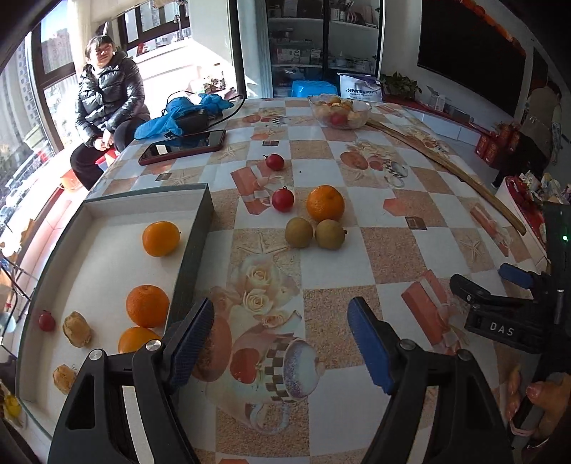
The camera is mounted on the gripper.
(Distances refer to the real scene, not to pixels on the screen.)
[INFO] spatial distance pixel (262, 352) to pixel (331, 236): 4 inches
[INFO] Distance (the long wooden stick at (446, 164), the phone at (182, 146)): 18 inches
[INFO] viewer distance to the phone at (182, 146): 13 inches
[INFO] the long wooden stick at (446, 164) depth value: 11 inches
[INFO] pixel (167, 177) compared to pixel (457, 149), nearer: pixel (167, 177)
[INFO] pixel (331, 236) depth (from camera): 7 inches
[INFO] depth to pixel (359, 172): 11 inches
